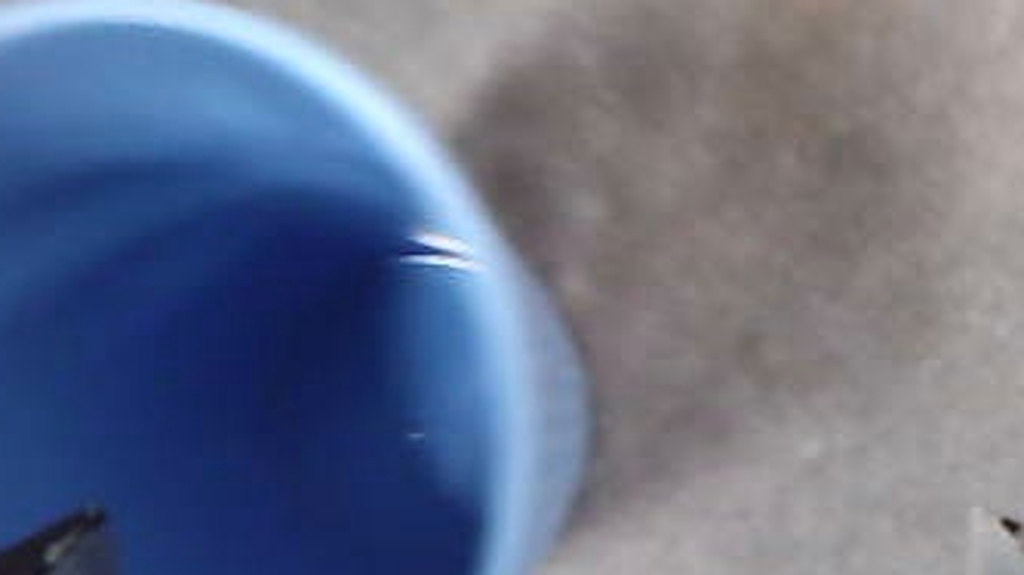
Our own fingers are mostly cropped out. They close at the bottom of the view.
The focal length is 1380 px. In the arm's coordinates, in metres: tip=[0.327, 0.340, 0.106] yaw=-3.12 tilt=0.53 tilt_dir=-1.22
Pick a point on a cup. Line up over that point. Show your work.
Cup: at (112, 253)
Spot straight below the gripper: (570, 548)
Error right in the picture ≈ -0.064 m
Error up in the picture ≈ 0.034 m
Picture right, in the arm's axes = (cos(yaw), sin(yaw)) = (cos(-3.12), sin(-3.12)) = (-1.000, -0.022)
Picture up, in the arm's axes = (-sin(yaw), cos(yaw)) = (0.022, -1.000)
Move = error right × picture right + error up × picture up = -0.064 × (-1.000, -0.022) + 0.034 × (0.022, -1.000) = (0.065, -0.033) m
New position = tip + move = (0.327, 0.340) + (0.065, -0.033) = (0.392, 0.307) m
Distance to move = √(0.065² + (-0.033)²) = 0.073 m
Lined up before the move (within 0.02 m)? 0.073 ≥ 0.02, so no
